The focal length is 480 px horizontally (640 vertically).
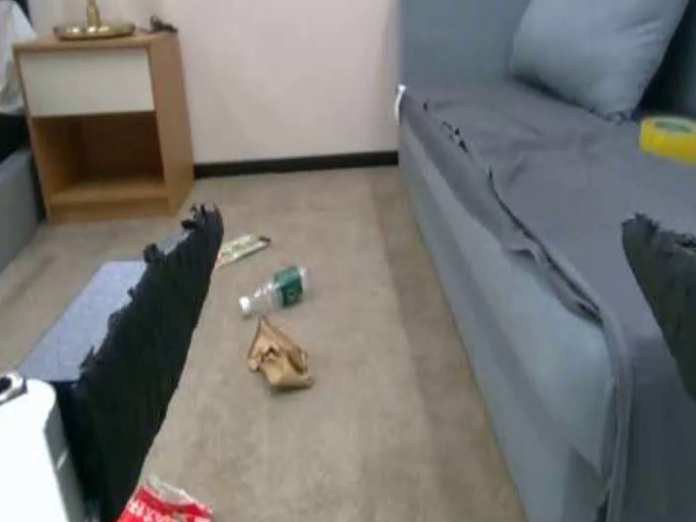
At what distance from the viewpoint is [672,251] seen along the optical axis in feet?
0.310

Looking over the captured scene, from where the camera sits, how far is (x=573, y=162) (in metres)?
0.860

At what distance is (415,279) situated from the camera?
125.0 centimetres

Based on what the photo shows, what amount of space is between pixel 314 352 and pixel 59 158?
115.5 cm

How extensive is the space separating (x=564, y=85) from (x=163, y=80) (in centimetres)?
126.9

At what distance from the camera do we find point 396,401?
0.911m

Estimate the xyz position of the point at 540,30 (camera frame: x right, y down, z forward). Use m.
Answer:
(0.596, -0.537, 1.397)

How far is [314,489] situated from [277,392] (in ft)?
0.693

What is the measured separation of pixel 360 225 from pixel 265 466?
2.684 feet

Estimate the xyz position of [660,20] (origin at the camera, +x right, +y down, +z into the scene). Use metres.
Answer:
(0.740, -0.427, 1.043)

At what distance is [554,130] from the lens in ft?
3.384

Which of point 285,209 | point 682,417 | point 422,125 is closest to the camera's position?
point 682,417

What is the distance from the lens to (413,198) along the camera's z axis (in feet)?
4.901

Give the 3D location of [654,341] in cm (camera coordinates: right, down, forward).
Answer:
(30.7, 6.1, 45.5)

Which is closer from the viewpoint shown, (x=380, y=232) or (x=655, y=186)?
(x=655, y=186)

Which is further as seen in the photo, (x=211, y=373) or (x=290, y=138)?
(x=290, y=138)

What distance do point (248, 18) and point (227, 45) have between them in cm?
11.1

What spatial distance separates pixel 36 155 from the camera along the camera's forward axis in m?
1.526

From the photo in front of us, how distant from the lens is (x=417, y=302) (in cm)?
116.8

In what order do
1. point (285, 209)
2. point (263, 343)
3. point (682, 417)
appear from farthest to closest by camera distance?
1. point (285, 209)
2. point (263, 343)
3. point (682, 417)

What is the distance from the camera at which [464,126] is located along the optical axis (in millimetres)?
1056

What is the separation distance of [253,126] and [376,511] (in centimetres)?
140.3

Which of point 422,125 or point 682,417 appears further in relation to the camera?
point 422,125
